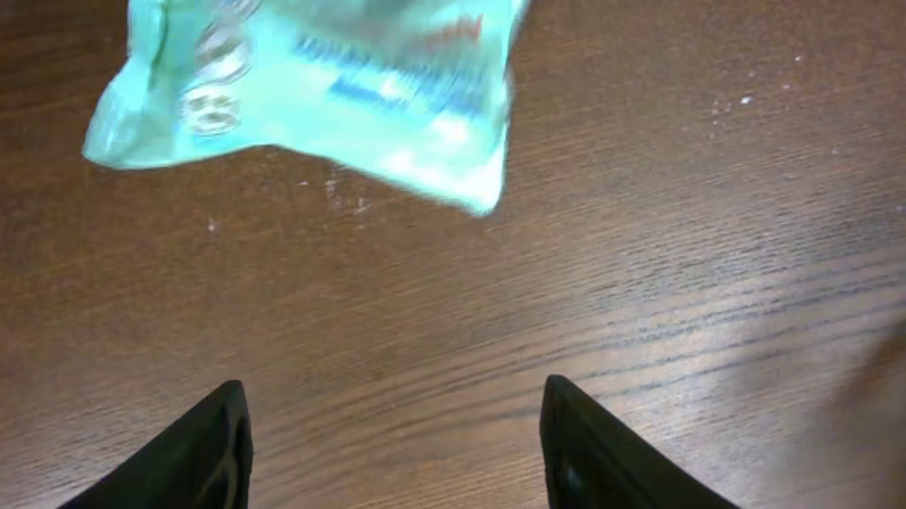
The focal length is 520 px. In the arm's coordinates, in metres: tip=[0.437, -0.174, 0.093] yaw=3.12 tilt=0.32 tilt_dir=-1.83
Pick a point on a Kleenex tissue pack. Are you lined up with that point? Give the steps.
Kleenex tissue pack: pixel (296, 56)
Going straight down, the gripper lands at: (375, 276)
Offset right in the image ≈ -0.023 m
Offset up in the image ≈ 0.071 m
Image right, in the arm's axes = (cos(yaw), sin(yaw)) = (cos(3.12), sin(3.12)) = (-1.000, 0.022)
Image up, in the arm's axes = (-sin(yaw), cos(yaw)) = (-0.022, -1.000)
Move = offset right × image right + offset up × image up = -0.023 × (-1.000, 0.022) + 0.071 × (-0.022, -1.000) = (0.021, -0.072) m
New position = tip + move = (0.437, -0.174) + (0.021, -0.072) = (0.458, -0.246) m
Distance to move = √(0.021² + (-0.072)²) = 0.075 m
Lined up (within 0.02 m)? 0.075 ≥ 0.02, so no
